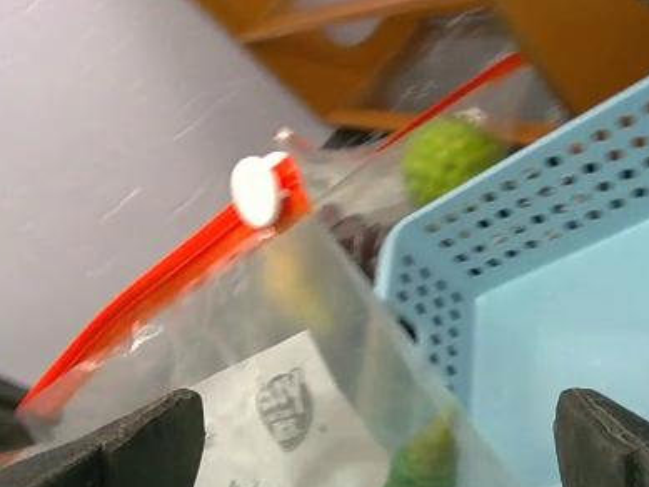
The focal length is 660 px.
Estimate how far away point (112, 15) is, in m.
0.699
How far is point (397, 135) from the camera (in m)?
0.558
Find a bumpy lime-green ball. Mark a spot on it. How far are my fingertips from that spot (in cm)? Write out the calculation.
Where the fingertips would meet: pixel (379, 398), depth ~ 14.9 cm
Bumpy lime-green ball: pixel (444, 152), depth ~ 47.2 cm
Ahead = object depth - fingertip depth = 47.2 - 14.9 = 32.3 cm
Right of the fingertips ~ 2.9 cm
Down from the fingertips ~ -14.0 cm
Distance = sqrt(ahead**2 + right**2 + down**2) = sqrt(32.3**2 + 2.9**2 + (-14.0)**2) = 35.3 cm
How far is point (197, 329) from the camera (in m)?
0.197
